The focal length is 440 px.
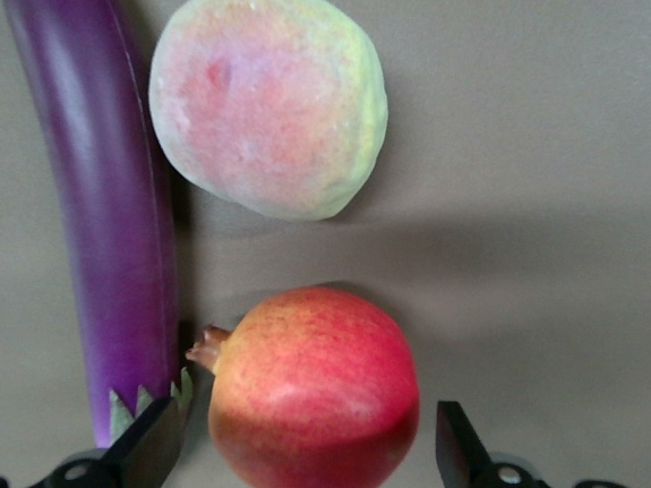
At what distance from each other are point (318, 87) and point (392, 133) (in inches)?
2.76

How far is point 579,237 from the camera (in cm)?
18.5

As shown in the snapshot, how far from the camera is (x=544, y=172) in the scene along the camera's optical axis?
7.15 inches

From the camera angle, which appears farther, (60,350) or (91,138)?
(60,350)

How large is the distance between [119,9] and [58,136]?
52mm

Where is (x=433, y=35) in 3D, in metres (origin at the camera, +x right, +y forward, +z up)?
(0.043, 0.175, 0.084)

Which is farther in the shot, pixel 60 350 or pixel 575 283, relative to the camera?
pixel 60 350

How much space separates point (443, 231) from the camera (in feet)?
0.618

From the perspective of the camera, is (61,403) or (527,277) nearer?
(527,277)

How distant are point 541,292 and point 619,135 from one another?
0.073 m

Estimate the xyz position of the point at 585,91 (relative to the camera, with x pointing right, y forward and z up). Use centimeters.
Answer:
(10.7, 17.5, 6.3)

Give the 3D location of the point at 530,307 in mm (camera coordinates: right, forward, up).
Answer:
(92, 192, -28)

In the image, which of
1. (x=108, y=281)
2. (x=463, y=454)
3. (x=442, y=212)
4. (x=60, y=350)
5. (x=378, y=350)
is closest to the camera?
(x=463, y=454)

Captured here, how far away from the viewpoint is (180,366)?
20.6 centimetres

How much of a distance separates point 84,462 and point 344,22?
0.455 ft

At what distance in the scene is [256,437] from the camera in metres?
0.134

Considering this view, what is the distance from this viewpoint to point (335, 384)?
13.1 centimetres

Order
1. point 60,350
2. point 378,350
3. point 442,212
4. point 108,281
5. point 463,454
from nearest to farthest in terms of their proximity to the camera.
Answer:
1. point 463,454
2. point 378,350
3. point 108,281
4. point 442,212
5. point 60,350

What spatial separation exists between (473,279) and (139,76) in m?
0.157

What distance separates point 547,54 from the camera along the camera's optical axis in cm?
17.4

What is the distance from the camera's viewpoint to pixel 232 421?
139mm

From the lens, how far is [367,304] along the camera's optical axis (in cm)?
16.2

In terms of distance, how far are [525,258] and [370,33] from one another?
115mm
